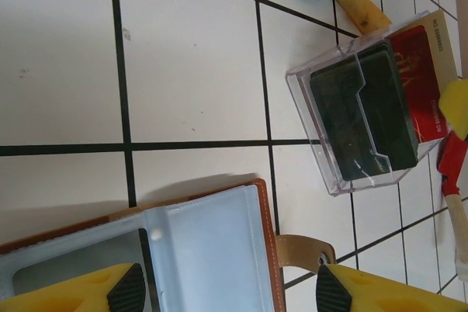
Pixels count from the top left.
[request] Which way should the red card at (410, 43) slide to reach the nearer side edge of the photo, right or left?
[reply] Right.
[request] In a selfie-style mirrored version of this photo, is the pale wooden handle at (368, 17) on the right side?
[reply] No.
